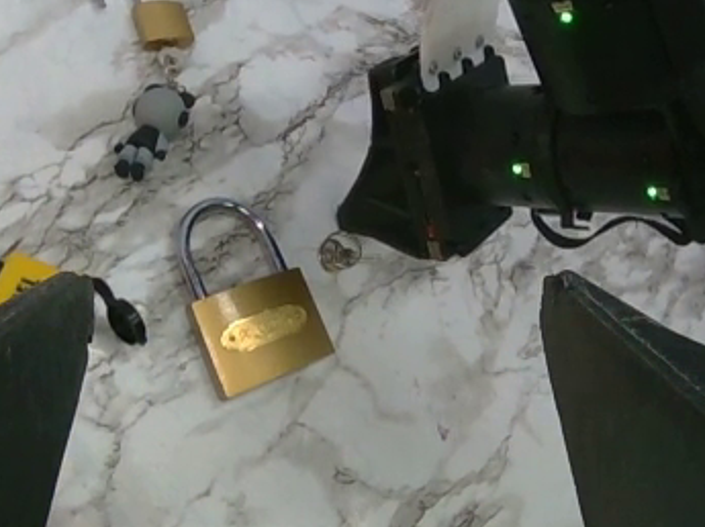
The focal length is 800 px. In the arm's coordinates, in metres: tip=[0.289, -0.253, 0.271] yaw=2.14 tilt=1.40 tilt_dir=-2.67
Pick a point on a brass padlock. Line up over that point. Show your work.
Brass padlock: pixel (262, 327)
Spot straight below the gripper: (43, 480)
Gap right in the picture ≈ 0.090 m
Gap up in the picture ≈ 0.078 m
Picture right, in the arm's axes = (cos(yaw), sin(yaw)) = (cos(2.14), sin(2.14)) = (-0.539, 0.842)
Picture up, in the arm's axes = (-sin(yaw), cos(yaw)) = (-0.842, -0.539)
Move = gap right × picture right + gap up × picture up = 0.090 × (-0.539, 0.842) + 0.078 × (-0.842, -0.539) = (-0.114, 0.034) m
New position = tip + move = (0.289, -0.253) + (-0.114, 0.034) = (0.175, -0.219) m
Length of the move = √((-0.114)² + 0.034²) = 0.119 m
Lined up already (within 0.02 m)? 0.119 ≥ 0.02, so no
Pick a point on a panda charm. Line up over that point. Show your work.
Panda charm: pixel (162, 113)
Spot straight below the gripper: (43, 480)
Gap right in the picture ≈ 0.023 m
Gap up in the picture ≈ 0.181 m
Picture right, in the arm's axes = (cos(yaw), sin(yaw)) = (cos(2.14), sin(2.14)) = (-0.539, 0.842)
Picture up, in the arm's axes = (-sin(yaw), cos(yaw)) = (-0.842, -0.539)
Move = gap right × picture right + gap up × picture up = 0.023 × (-0.539, 0.842) + 0.181 × (-0.842, -0.539) = (-0.165, -0.078) m
New position = tip + move = (0.289, -0.253) + (-0.165, -0.078) = (0.124, -0.331) m
Length of the move = √((-0.165)² + (-0.078)²) = 0.183 m
Lined up already (within 0.02 m)? 0.183 ≥ 0.02, so no
